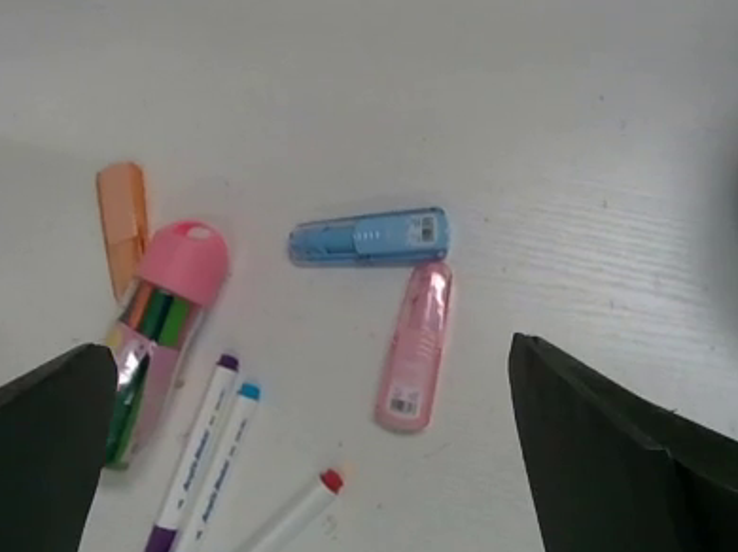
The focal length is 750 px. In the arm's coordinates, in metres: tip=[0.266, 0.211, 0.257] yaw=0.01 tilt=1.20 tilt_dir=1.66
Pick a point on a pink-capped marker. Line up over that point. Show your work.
Pink-capped marker: at (415, 358)
Where the gripper would land: (432, 444)
Offset right in the image ≈ -0.006 m
Offset up in the image ≈ 0.042 m
Image right, in the arm's axes = (cos(yaw), sin(yaw)) = (cos(0.01), sin(0.01)) = (1.000, 0.010)
Image up, in the arm's axes = (-sin(yaw), cos(yaw)) = (-0.010, 1.000)
Move = offset right × image right + offset up × image up = -0.006 × (1.000, 0.010) + 0.042 × (-0.010, 1.000) = (-0.006, 0.042) m
Target = tip + move = (0.266, 0.211) + (-0.006, 0.042) = (0.260, 0.253) m
Length of the move = √((-0.006)² + 0.042²) = 0.042 m
Already lined up (within 0.02 m)? 0.042 ≥ 0.02, so no
